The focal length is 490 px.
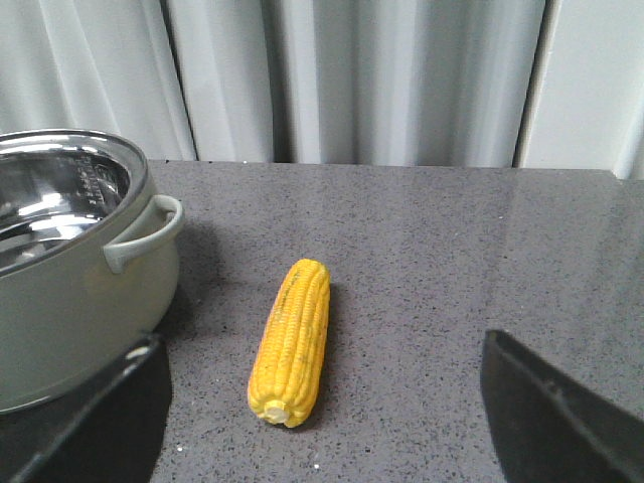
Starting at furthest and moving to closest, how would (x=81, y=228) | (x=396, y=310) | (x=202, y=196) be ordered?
(x=202, y=196) > (x=81, y=228) > (x=396, y=310)

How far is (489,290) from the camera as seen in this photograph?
1.552 ft

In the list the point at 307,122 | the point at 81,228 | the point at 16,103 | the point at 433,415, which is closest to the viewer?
the point at 433,415

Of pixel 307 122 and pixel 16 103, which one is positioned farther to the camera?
pixel 16 103

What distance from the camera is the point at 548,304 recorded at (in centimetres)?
45.5

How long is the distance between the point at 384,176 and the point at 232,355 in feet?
1.14

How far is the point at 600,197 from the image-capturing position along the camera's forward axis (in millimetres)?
601

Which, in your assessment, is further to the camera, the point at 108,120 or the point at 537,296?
the point at 108,120

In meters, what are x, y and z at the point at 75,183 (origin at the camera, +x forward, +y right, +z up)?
(0.487, -0.245, 0.046)

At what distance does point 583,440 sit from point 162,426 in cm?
7.2

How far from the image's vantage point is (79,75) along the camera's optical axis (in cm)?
69.6

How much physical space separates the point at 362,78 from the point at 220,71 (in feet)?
0.63

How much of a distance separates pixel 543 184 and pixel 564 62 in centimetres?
14.6

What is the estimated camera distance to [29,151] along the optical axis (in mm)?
472

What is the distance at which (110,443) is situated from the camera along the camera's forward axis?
79mm

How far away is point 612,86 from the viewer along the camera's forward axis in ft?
1.94

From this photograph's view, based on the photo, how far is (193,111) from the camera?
70.7 centimetres

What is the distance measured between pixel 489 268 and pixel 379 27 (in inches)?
13.24

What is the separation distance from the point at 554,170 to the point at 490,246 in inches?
8.18

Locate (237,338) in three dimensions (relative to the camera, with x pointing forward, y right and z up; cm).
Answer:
(43.5, -7.8, -9.5)

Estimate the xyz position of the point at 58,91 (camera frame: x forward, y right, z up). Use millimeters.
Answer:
(749, -403, 211)

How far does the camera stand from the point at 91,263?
1.115ft

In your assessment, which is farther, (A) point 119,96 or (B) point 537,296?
(A) point 119,96
